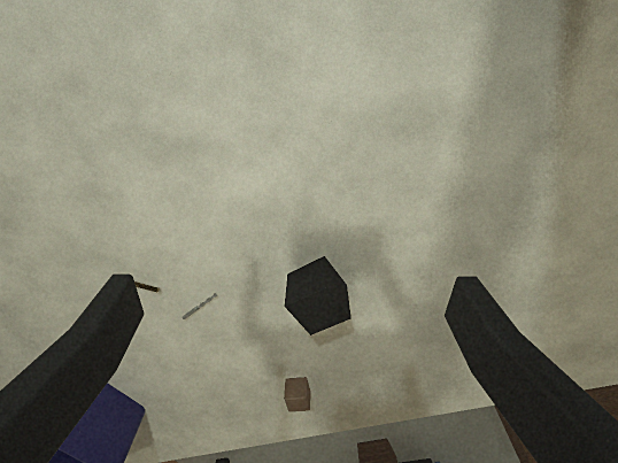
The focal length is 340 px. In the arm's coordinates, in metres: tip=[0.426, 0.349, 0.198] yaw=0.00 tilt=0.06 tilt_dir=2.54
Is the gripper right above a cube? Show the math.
Cube: at (317, 296)
Where the gripper would land: (304, 137)
Gap right in the picture ≈ 0.014 m
Gap up in the picture ≈ -0.122 m
Picture right, in the arm's axes = (cos(yaw), sin(yaw)) = (cos(0.00), sin(0.00)) = (1.000, 0.000)
Picture up, in the arm's axes = (-sin(yaw), cos(yaw)) = (0.000, 1.000)
Move = gap right · picture right + gap up · picture up = 0.014 · (1.000, 0.000) + (-0.122) · (0.000, 1.000) = (0.014, -0.122) m
Goal = tip + move = (0.426, 0.349) + (0.014, -0.122) = (0.440, 0.227) m
Distance to move = √(0.014² + (-0.122)²) = 0.123 m
Lined up (within 0.02 m)? 0.123 ≥ 0.02, so no
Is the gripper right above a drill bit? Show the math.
Drill bit: at (197, 308)
Where the gripper would land: (304, 137)
Gap right in the picture ≈ -0.106 m
Gap up in the picture ≈ -0.182 m
Picture right, in the arm's axes = (cos(yaw), sin(yaw)) = (cos(0.00), sin(0.00)) = (1.000, 0.000)
Picture up, in the arm's axes = (-sin(yaw), cos(yaw)) = (0.000, 1.000)
Move = gap right · picture right + gap up · picture up = -0.106 · (1.000, 0.000) + (-0.182) · (0.000, 1.000) = (-0.106, -0.182) m
Goal = tip + move = (0.426, 0.349) + (-0.106, -0.182) = (0.320, 0.167) m
Distance to move = √((-0.106)² + (-0.182)²) = 0.211 m
Lined up (within 0.02 m)? 0.211 ≥ 0.02, so no
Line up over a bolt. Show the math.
Bolt: at (147, 286)
Where the gripper would land: (304, 137)
Gap right in the picture ≈ -0.151 m
Gap up in the picture ≈ -0.154 m
Picture right, in the arm's axes = (cos(yaw), sin(yaw)) = (cos(0.00), sin(0.00)) = (1.000, 0.000)
Picture up, in the arm's axes = (-sin(yaw), cos(yaw)) = (0.000, 1.000)
Move = gap right · picture right + gap up · picture up = -0.151 · (1.000, 0.000) + (-0.154) · (0.000, 1.000) = (-0.151, -0.154) m
Goal = tip + move = (0.426, 0.349) + (-0.151, -0.154) = (0.275, 0.195) m
Distance to move = √((-0.151)² + (-0.154)²) = 0.216 m
Lined up before moving (within 0.02 m)? 0.216 ≥ 0.02, so no
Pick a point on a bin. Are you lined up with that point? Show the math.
Bin: at (102, 432)
Where the gripper would land: (304, 137)
Gap right in the picture ≈ -0.223 m
Gap up in the picture ≈ -0.340 m
Picture right, in the arm's axes = (cos(yaw), sin(yaw)) = (cos(0.00), sin(0.00)) = (1.000, 0.000)
Picture up, in the arm's axes = (-sin(yaw), cos(yaw)) = (0.000, 1.000)
Move = gap right · picture right + gap up · picture up = -0.223 · (1.000, 0.000) + (-0.340) · (0.000, 1.000) = (-0.223, -0.340) m
Goal = tip + move = (0.426, 0.349) + (-0.223, -0.340) = (0.203, 0.009) m
Distance to move = √((-0.223)² + (-0.340)²) = 0.407 m
Lined up (within 0.02 m)? 0.407 ≥ 0.02, so no
